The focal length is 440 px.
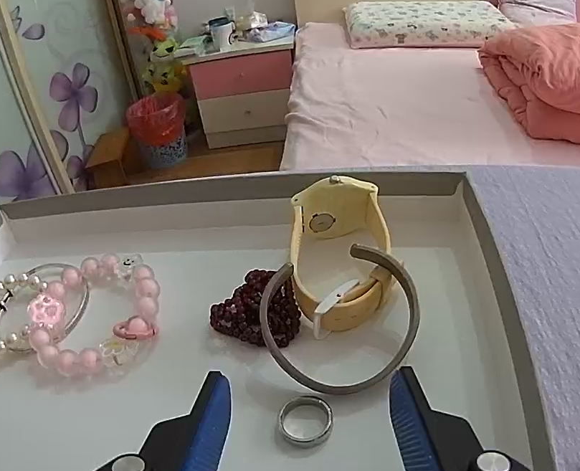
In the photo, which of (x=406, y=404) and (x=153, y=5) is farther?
(x=153, y=5)

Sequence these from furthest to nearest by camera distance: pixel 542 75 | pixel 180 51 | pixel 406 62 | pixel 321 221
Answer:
pixel 180 51 > pixel 406 62 > pixel 542 75 > pixel 321 221

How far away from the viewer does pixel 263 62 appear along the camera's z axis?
1.723m

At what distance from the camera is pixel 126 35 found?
188.4 cm

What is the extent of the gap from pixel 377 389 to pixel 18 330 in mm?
201

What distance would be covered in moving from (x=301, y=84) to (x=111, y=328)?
1203 millimetres

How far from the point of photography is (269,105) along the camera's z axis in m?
1.837

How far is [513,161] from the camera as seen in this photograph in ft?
2.785

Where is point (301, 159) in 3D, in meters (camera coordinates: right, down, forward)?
(0.024, -0.164, 0.946)

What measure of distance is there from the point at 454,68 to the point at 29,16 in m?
1.500

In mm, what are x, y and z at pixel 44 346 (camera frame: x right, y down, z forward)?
(-126, 54, 195)

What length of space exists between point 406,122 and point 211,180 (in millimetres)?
866

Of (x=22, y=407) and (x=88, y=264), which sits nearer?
(x=22, y=407)

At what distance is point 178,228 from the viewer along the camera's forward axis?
27.0 centimetres

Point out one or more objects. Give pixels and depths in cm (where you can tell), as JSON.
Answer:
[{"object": "dark red bead bracelet", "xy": [240, 308]}, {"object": "yellow watch", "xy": [341, 226], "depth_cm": 24.1}, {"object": "open grey cuff", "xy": [348, 377], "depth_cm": 17.8}, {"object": "silver ring", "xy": [305, 421]}]

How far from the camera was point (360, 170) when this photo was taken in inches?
9.55

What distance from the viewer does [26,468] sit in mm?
154

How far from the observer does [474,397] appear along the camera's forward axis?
160mm
